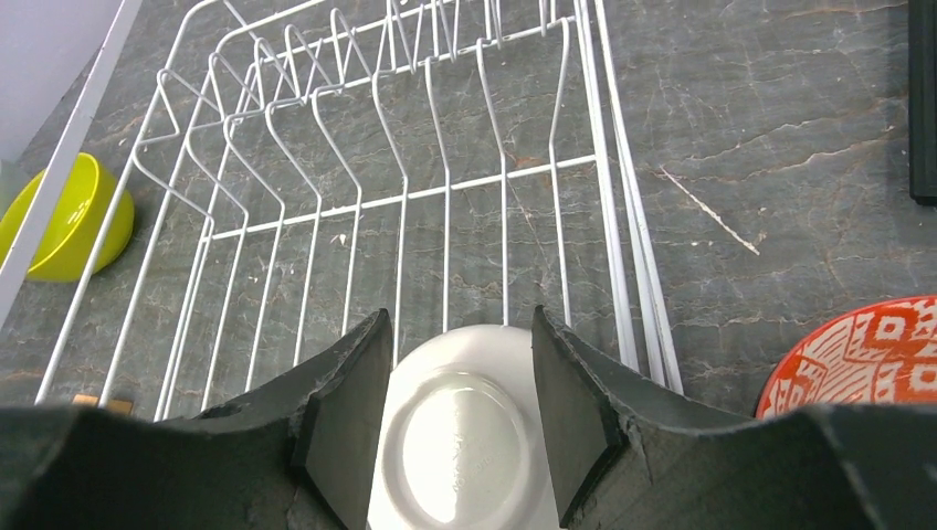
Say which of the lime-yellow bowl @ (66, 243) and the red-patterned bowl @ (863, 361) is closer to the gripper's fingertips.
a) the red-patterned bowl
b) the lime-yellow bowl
a
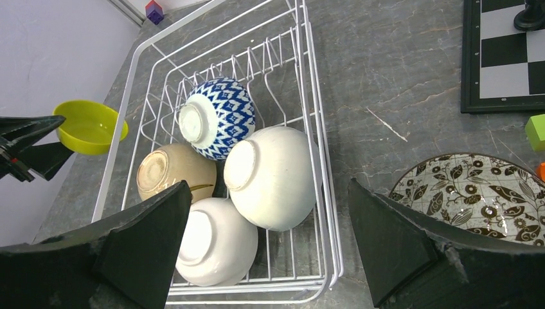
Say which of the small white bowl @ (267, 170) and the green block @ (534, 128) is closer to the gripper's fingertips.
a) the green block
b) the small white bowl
b
